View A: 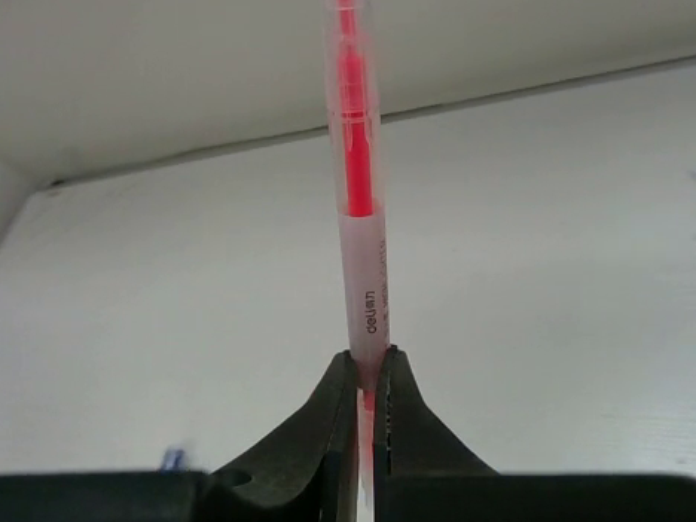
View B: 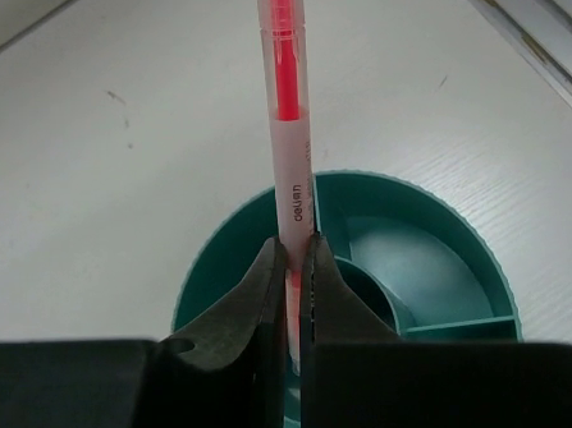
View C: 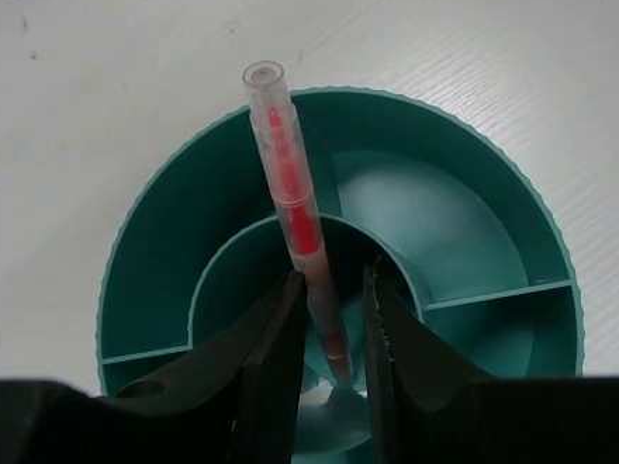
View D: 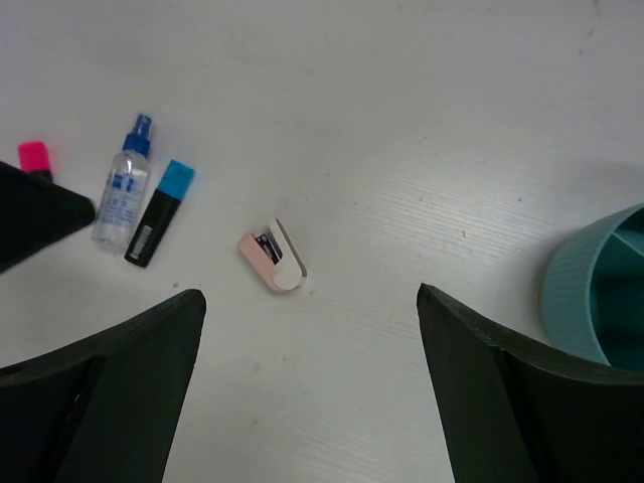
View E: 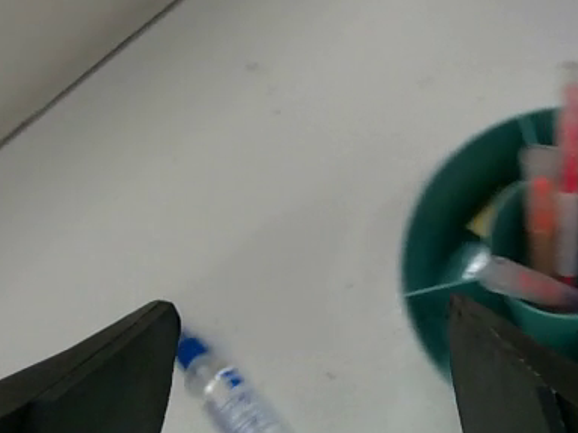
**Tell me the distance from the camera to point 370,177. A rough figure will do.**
about 409 mm

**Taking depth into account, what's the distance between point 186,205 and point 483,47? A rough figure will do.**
about 248 mm

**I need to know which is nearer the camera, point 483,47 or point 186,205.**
point 483,47

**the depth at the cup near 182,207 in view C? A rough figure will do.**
about 198 mm

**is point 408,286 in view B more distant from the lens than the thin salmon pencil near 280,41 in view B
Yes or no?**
yes

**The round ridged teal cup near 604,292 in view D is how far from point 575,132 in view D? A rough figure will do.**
about 150 mm

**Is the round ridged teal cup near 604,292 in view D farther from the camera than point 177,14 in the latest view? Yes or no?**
no

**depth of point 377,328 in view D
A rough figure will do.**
about 351 mm

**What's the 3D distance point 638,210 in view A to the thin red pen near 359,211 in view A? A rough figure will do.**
about 361 mm

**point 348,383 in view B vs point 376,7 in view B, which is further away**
point 376,7 in view B

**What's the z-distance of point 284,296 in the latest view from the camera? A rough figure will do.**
about 407 mm

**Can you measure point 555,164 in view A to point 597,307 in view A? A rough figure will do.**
about 139 mm

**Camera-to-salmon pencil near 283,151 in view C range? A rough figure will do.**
about 121 mm

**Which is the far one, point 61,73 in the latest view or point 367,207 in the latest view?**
point 61,73 in the latest view

